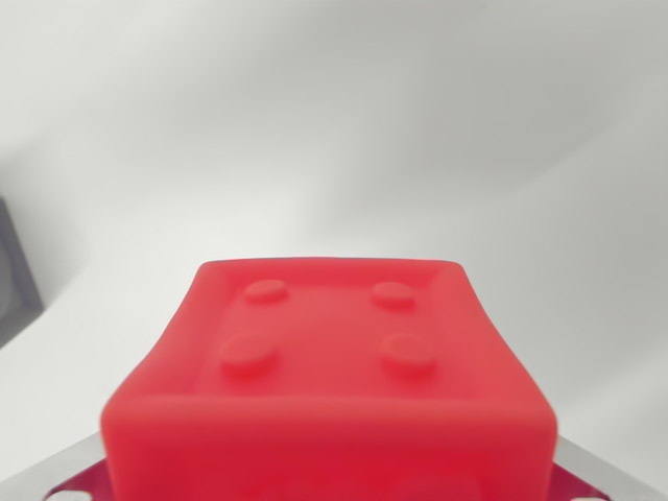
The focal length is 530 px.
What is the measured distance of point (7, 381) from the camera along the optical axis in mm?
245

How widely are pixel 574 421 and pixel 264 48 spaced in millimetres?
216

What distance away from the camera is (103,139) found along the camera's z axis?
8.39 inches

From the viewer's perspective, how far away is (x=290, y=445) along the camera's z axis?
0.217 feet

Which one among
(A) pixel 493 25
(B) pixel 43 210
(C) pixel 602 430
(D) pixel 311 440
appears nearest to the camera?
(D) pixel 311 440

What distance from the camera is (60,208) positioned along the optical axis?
22.1 cm

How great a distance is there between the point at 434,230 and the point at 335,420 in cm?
16.6

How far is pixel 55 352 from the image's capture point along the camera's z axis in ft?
0.789

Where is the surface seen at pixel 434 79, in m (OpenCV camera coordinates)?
(0.036, -0.067, 0.207)

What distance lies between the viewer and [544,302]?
0.234 m

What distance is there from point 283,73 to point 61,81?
3.40 inches

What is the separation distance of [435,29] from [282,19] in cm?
5.8

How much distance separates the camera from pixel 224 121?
0.692 feet

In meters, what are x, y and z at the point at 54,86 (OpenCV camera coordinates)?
(-0.112, -0.065, 0.207)

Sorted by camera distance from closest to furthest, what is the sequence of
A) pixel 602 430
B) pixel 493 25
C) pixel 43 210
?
pixel 493 25
pixel 43 210
pixel 602 430

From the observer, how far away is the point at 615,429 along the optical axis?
9.94 inches

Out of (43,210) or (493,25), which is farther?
(43,210)

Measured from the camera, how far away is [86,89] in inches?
8.17

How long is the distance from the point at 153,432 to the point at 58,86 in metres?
0.187

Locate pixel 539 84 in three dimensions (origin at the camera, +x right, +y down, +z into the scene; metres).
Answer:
(0.076, -0.065, 0.207)

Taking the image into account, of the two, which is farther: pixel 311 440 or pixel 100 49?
pixel 100 49

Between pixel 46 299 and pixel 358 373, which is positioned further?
pixel 46 299

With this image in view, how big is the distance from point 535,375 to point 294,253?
0.123 metres
